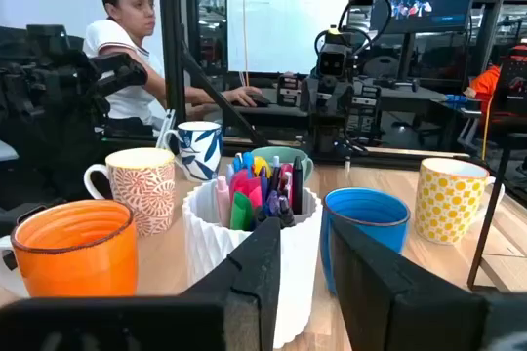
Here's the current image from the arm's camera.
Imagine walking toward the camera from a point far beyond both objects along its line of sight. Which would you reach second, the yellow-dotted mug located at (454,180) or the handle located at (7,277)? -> the handle
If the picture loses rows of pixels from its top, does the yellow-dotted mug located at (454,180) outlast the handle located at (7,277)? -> no
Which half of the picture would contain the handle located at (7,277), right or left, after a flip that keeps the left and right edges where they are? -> left
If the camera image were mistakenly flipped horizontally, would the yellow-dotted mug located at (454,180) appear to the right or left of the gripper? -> left
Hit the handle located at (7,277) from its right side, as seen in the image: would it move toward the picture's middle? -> no
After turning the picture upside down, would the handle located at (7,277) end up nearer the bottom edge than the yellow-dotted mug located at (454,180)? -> no
